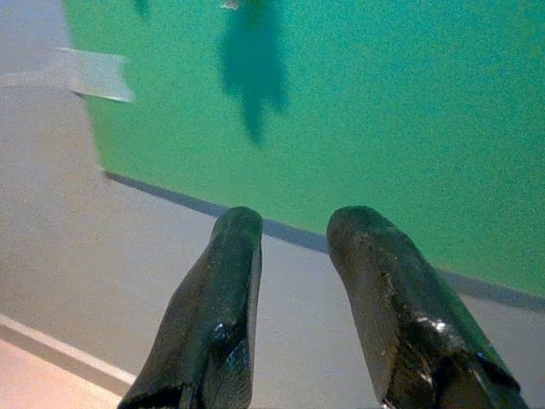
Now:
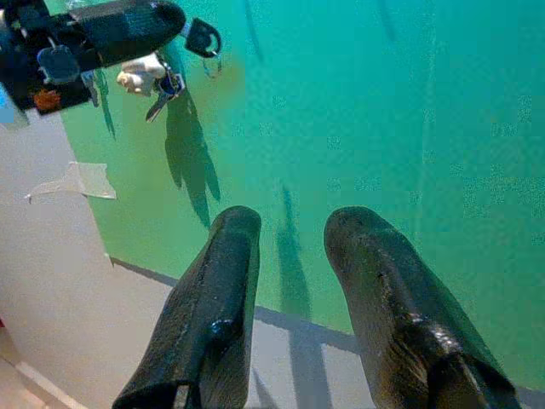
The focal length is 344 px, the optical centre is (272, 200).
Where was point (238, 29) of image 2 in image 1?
out of view
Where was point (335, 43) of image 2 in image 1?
out of view
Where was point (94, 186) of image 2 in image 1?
[97, 83]
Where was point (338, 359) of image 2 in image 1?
hidden
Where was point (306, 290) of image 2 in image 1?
hidden
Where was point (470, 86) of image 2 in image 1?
out of view
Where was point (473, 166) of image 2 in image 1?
out of view
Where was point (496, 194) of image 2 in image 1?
out of view
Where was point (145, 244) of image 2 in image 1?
[162, 158]
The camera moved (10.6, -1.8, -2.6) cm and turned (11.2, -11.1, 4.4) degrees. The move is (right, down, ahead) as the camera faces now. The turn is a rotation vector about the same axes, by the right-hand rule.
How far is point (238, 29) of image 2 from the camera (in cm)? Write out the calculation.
Match in image 1: out of view, so can't triangulate
Estimated depth ≈ 23.4 cm
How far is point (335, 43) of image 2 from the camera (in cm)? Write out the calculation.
Match in image 1: out of view, so can't triangulate
Estimated depth ≈ 20.4 cm
